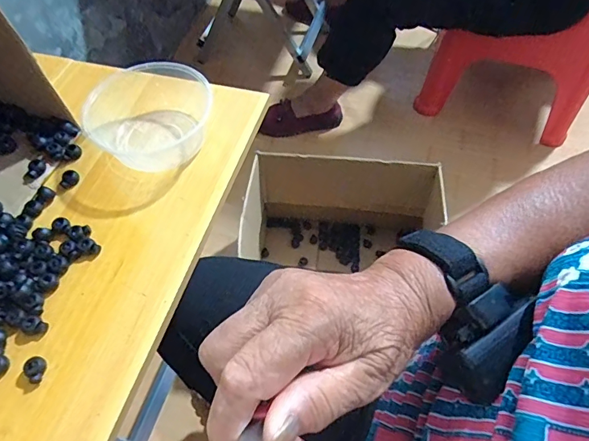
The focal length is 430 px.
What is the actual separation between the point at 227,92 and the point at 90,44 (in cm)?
67.4

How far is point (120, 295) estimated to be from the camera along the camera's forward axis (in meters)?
0.43

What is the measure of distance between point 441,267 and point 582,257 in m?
0.07

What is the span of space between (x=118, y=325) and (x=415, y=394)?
10.79 inches

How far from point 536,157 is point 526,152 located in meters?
0.03

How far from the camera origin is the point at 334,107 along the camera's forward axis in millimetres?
1140

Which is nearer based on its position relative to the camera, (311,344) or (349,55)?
(311,344)

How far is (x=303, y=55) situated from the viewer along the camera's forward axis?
1.25 meters

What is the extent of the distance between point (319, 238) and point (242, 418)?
0.83 m

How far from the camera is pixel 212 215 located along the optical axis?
1.532 feet

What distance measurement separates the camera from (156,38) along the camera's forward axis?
1277mm

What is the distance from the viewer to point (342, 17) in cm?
127.0

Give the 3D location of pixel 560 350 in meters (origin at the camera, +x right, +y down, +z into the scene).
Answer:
(0.124, 0.061, 0.202)

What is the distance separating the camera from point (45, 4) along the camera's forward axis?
2.926 feet

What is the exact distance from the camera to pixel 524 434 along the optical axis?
194 mm

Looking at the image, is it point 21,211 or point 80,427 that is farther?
point 21,211

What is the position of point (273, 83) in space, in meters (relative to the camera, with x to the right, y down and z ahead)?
(-0.065, -0.419, 1.333)

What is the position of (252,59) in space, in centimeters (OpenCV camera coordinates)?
(-13.6, -52.6, 142.4)

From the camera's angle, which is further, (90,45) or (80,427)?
(90,45)

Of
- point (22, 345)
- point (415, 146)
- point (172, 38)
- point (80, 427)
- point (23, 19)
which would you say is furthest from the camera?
point (172, 38)

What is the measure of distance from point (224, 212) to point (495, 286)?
0.84 m

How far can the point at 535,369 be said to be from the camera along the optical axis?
20.4 centimetres

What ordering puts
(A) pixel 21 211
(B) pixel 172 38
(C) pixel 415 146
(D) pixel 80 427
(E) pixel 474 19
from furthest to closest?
1. (B) pixel 172 38
2. (C) pixel 415 146
3. (E) pixel 474 19
4. (A) pixel 21 211
5. (D) pixel 80 427
